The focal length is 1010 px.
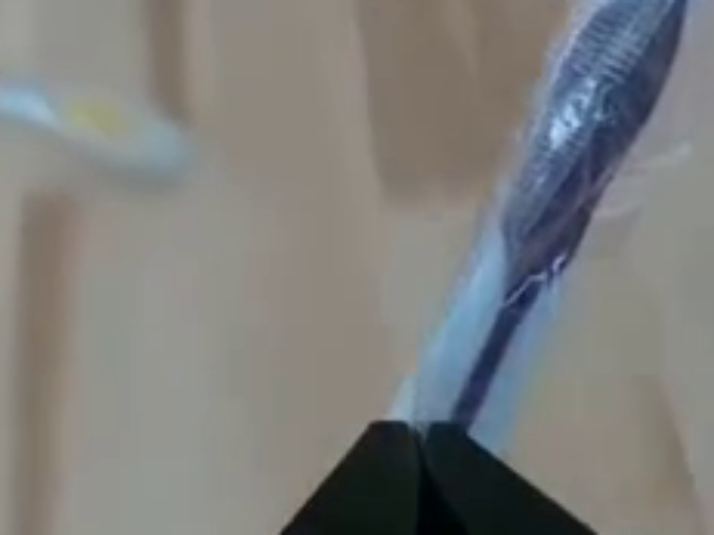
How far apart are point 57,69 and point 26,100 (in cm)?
1.1

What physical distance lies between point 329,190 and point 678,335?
0.258ft

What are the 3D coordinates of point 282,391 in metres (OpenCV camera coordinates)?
(-0.015, 0.025, 0.200)

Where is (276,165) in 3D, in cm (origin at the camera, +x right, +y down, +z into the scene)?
(-1.8, -2.3, 22.5)

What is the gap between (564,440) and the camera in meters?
0.18

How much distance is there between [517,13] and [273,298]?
0.275 ft

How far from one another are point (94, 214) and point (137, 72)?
0.04 metres

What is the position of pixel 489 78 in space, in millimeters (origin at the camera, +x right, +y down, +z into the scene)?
(29, -41, 220)

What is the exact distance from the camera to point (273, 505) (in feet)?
0.62

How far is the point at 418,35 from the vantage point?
0.759ft

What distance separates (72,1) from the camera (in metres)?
0.27

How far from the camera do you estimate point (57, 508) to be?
202 mm

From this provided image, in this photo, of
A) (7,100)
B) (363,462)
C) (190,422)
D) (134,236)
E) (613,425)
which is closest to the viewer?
(363,462)

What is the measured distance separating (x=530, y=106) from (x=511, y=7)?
30 millimetres

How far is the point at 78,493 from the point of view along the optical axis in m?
0.20

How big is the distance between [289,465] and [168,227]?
0.213 ft

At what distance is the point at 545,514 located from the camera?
8.1 centimetres

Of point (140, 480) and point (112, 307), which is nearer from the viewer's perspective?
point (140, 480)

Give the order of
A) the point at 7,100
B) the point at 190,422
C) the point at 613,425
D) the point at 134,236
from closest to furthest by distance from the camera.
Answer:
the point at 613,425 < the point at 190,422 < the point at 134,236 < the point at 7,100

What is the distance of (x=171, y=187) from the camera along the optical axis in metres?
0.23

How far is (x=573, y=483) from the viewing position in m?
0.18

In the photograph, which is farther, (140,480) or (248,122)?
(248,122)

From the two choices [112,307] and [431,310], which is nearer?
[431,310]
